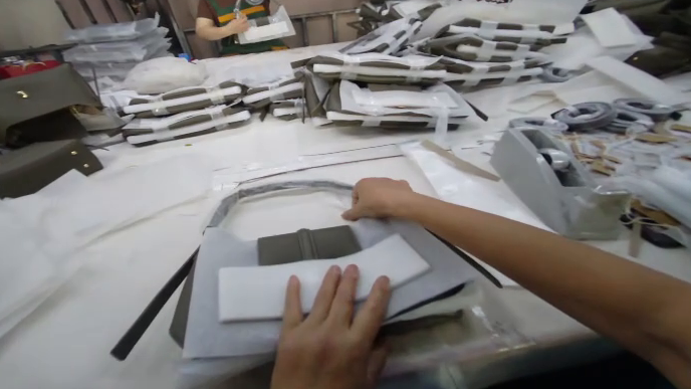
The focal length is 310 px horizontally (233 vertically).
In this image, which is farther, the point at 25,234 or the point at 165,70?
the point at 165,70

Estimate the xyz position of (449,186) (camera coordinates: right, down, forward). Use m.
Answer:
(0.169, -0.023, 0.576)

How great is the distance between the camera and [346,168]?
632 millimetres

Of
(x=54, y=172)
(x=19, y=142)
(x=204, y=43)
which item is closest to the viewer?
(x=54, y=172)

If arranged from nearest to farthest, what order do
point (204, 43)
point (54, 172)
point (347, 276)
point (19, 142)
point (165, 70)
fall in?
1. point (347, 276)
2. point (54, 172)
3. point (19, 142)
4. point (165, 70)
5. point (204, 43)

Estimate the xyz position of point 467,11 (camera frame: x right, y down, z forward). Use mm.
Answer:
(442, -838, 1008)

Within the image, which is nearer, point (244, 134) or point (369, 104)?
point (369, 104)

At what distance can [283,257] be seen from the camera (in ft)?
1.382

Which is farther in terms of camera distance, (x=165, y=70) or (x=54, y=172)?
(x=165, y=70)

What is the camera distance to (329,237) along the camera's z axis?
0.449 meters

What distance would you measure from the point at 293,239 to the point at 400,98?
19.16 inches

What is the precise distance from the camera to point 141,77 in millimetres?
901

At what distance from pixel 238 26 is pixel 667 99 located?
1.506m

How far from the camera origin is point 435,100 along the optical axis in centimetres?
71.1

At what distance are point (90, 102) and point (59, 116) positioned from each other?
0.136m

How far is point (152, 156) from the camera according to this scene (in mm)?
681

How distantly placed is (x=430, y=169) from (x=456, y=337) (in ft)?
1.033

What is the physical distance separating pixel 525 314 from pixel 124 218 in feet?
1.838

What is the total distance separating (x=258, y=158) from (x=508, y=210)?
45.9 cm

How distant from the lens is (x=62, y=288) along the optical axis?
0.373m

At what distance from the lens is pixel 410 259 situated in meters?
0.402

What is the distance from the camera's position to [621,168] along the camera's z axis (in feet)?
1.943

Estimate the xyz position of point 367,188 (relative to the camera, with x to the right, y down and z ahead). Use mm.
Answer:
(29, -13, 461)
